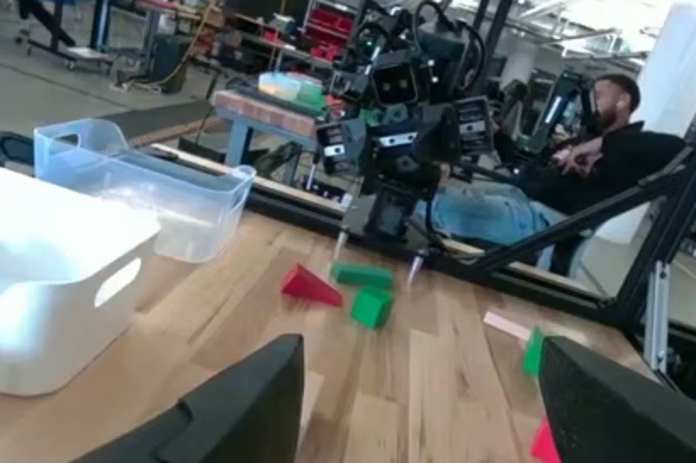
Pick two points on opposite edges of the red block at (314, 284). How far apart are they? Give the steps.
Actual size ≈ 5.3 cm
Edges: (285, 278), (335, 289)
Size in the image = √((335 - 285)² + (289 - 278)²) = 51 px
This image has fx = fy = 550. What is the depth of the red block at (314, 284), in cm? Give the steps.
Distance = focal length × actual size / size in the image = 550 × 5.3 / 51 = 57.2 cm
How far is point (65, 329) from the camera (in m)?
0.32
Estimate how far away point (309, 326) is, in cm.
51.2
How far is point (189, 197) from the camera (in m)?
0.53
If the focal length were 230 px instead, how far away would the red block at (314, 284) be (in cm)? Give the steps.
Distance = focal length × actual size / size in the image = 230 × 5.3 / 51 = 23.9 cm
